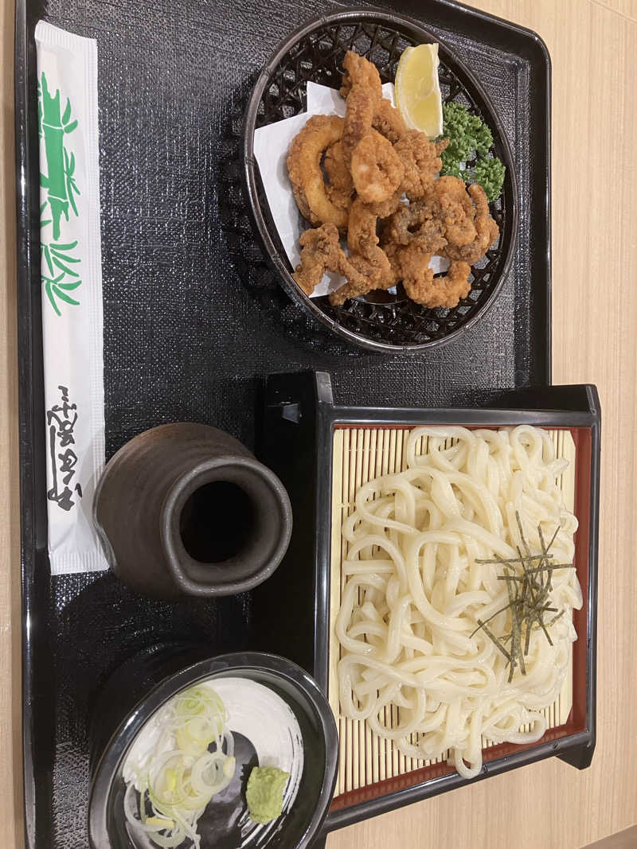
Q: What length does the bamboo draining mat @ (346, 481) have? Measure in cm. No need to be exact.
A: Approximately 19 centimeters.
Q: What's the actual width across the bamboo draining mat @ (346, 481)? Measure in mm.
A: Approximately 132 millimeters.
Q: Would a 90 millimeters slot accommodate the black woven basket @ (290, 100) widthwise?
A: No.
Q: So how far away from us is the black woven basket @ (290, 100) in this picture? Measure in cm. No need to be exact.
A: Approximately 56 centimeters.
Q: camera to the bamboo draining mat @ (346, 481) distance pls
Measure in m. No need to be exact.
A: Approximately 0.53 meters.
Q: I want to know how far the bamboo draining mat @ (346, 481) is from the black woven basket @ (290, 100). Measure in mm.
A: Approximately 213 millimeters.
